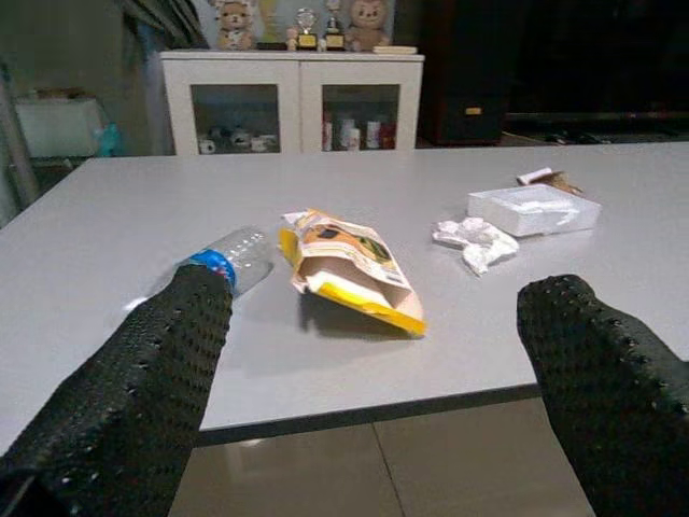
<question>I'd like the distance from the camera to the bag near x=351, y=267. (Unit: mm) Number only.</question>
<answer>365</answer>
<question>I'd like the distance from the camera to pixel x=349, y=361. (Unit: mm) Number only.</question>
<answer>338</answer>
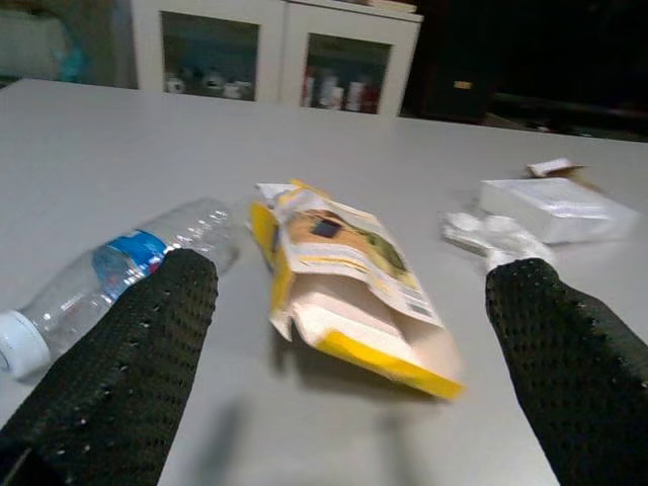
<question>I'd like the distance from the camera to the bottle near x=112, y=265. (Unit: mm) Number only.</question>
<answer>225</answer>
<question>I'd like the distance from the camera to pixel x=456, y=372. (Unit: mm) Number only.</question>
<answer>226</answer>
